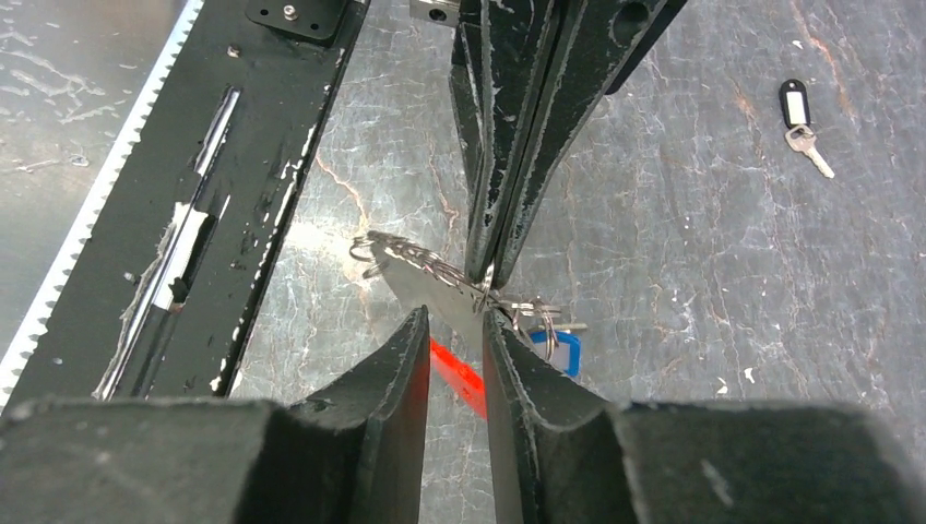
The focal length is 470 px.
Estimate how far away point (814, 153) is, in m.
0.401
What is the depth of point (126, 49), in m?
0.349
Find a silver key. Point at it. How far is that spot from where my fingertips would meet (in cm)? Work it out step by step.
Where the fingertips would meet: at (455, 316), depth ≈ 15.0 cm
Silver key: at (802, 139), depth ≈ 40.4 cm
Ahead = object depth − fingertip depth = 40.4 − 15.0 = 25.4 cm
Right of the fingertips ≈ 29.6 cm
Down from the fingertips ≈ -12.4 cm
Distance = √(ahead² + right² + down²) = √(25.4² + 29.6² + (-12.4)²) = 40.9 cm
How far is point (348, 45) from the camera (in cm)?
37.5
